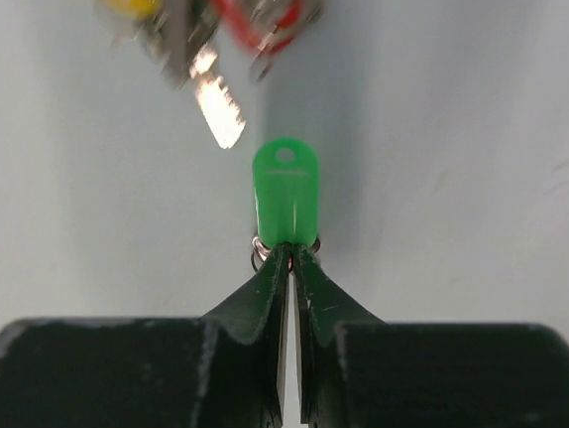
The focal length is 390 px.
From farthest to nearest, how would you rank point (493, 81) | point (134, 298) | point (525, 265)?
point (134, 298) > point (525, 265) > point (493, 81)

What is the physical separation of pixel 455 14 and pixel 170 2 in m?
0.085

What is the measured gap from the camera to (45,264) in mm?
171

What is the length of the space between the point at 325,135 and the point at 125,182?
7.8 centimetres

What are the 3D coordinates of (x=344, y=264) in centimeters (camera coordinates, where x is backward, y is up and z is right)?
(-15.5, -2.0, 2.4)

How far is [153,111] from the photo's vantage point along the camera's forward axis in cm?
13.5

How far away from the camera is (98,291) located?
175 mm

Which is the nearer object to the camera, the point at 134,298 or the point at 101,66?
the point at 101,66

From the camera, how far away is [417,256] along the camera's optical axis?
150mm

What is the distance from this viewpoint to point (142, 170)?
0.146m

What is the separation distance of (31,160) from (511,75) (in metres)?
0.172

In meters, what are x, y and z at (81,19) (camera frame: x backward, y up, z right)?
(-0.124, 0.062, -0.065)

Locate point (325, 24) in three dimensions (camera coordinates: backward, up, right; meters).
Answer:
(-0.117, 0.058, 0.013)

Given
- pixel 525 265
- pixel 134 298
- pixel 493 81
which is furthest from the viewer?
pixel 134 298

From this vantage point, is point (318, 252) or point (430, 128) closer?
point (430, 128)

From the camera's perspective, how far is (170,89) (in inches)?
5.16

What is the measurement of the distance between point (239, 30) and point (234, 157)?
42 millimetres

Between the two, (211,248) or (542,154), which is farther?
(211,248)

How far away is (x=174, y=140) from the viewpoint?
0.139 meters

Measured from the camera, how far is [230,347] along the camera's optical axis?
0.038 meters

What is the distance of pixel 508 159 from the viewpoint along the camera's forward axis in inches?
5.11

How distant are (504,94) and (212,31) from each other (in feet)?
0.310

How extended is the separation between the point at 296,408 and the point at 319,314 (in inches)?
0.81
